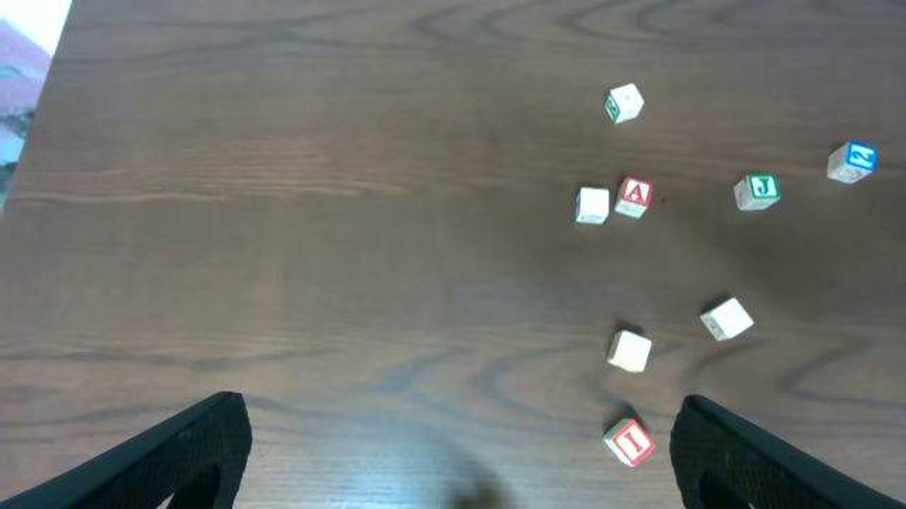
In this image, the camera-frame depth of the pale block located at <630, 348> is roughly 18 in.
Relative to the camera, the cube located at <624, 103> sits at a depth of 21 in.
